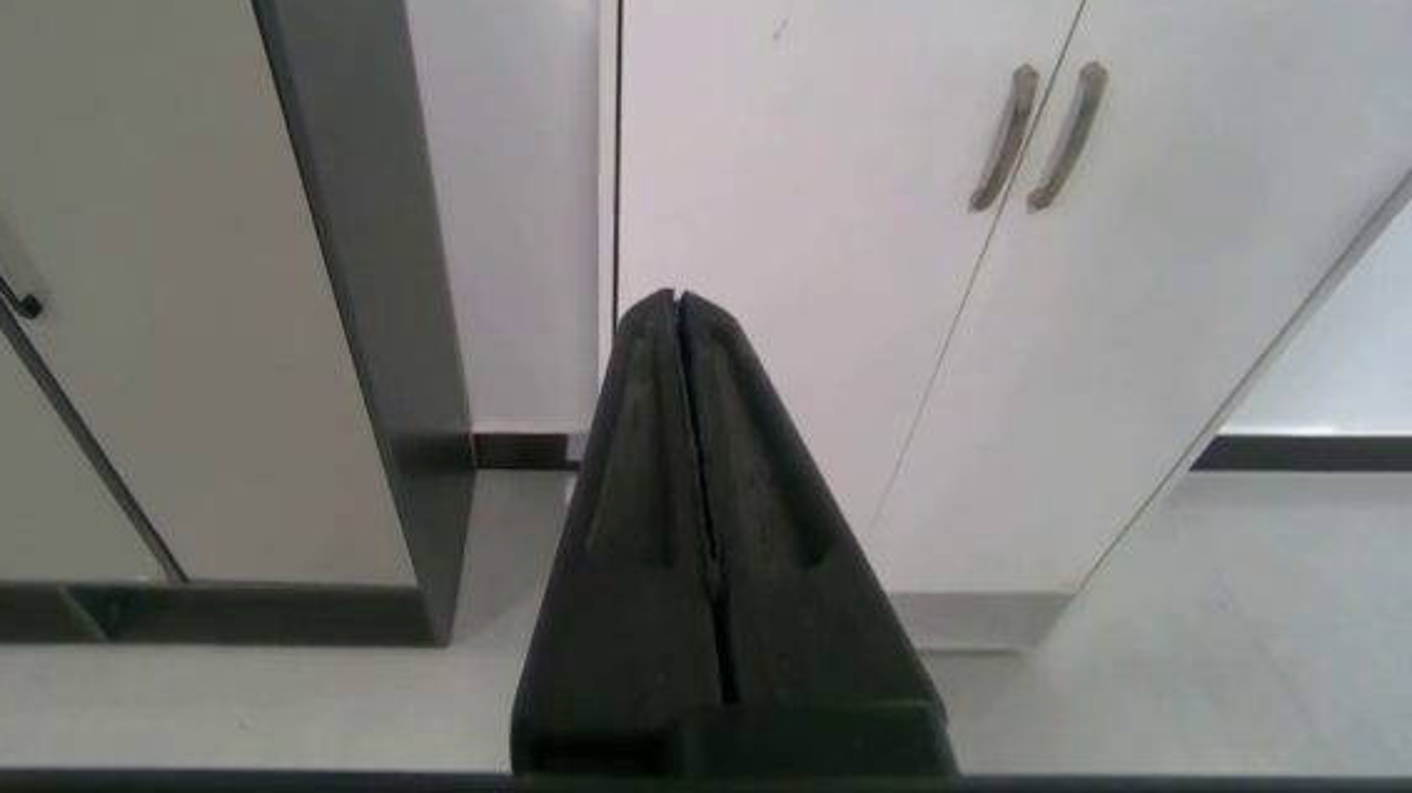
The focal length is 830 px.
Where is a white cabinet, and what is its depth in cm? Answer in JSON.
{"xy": [817, 270], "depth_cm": 55.2}
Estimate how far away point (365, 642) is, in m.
0.949
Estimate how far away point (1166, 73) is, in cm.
44.9
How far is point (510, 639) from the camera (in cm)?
96.8
